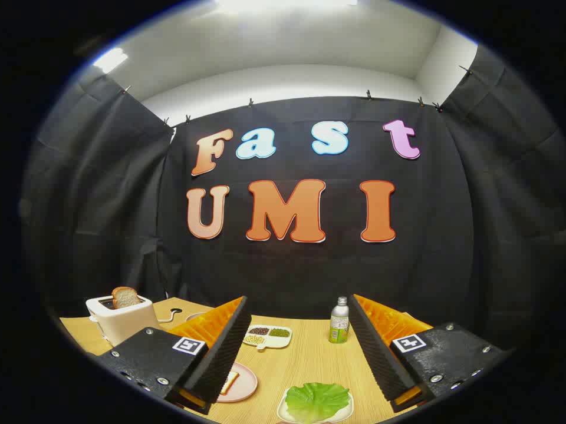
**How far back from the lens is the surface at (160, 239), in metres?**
About 1.086 m from the camera.

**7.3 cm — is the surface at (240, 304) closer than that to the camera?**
no

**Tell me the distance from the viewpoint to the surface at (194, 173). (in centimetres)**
The camera is 111.5 cm from the surface at (194, 173).

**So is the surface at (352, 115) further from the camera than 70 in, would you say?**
no

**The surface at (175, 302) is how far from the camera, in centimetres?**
Somewhere near 75.9 cm.

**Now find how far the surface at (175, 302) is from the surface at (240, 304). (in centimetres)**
Roughly 92.8 cm in a straight line.

